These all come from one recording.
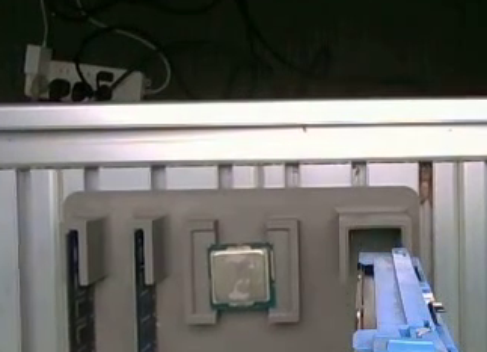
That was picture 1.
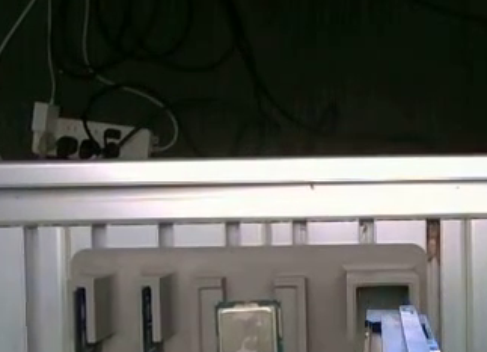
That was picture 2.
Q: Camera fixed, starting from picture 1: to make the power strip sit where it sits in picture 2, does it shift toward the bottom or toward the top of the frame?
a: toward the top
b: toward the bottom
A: b
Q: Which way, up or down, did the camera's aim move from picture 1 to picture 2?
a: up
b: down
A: a
